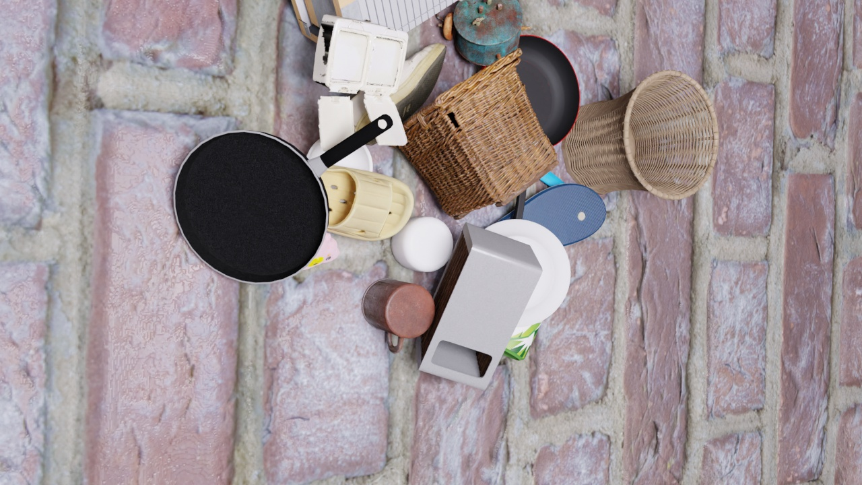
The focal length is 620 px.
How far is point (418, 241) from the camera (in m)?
1.02
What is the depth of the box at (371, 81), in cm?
88.2
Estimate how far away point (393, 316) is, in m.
0.97
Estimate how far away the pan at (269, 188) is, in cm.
87.2
